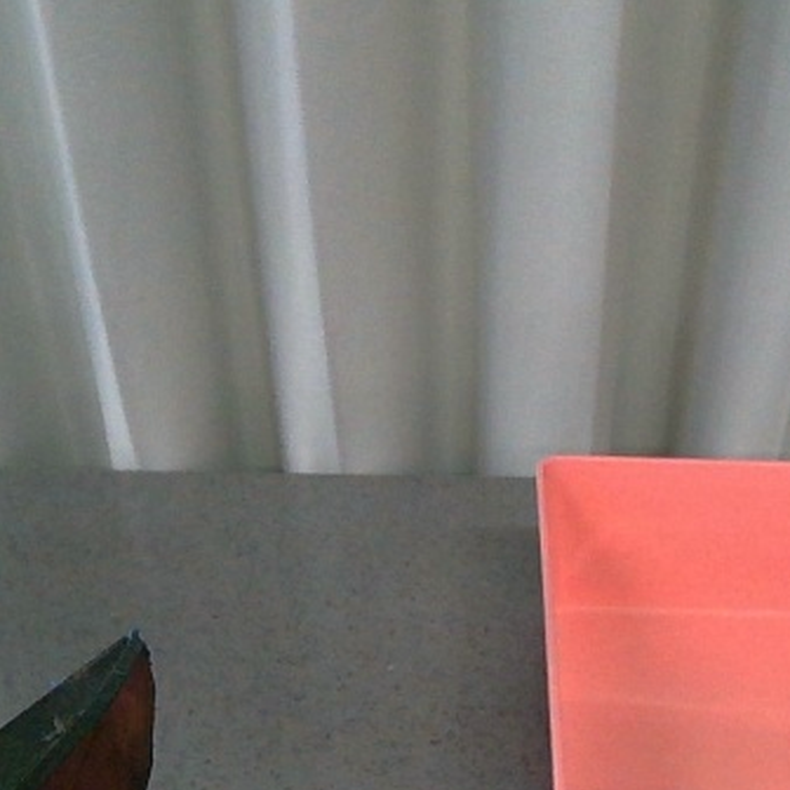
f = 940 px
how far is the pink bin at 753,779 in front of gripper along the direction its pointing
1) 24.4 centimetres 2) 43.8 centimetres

1)

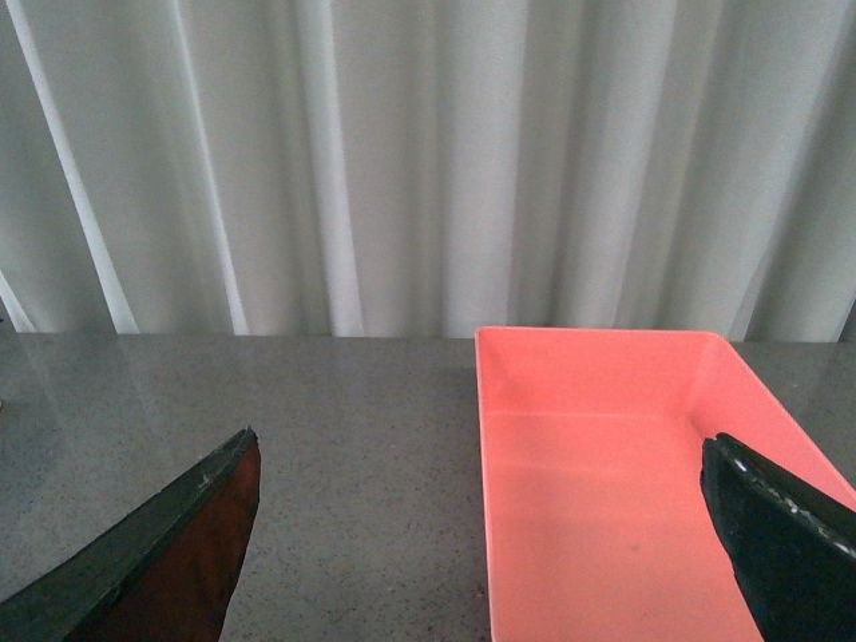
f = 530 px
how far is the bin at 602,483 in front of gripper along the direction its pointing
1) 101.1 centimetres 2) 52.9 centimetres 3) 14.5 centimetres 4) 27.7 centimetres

4)

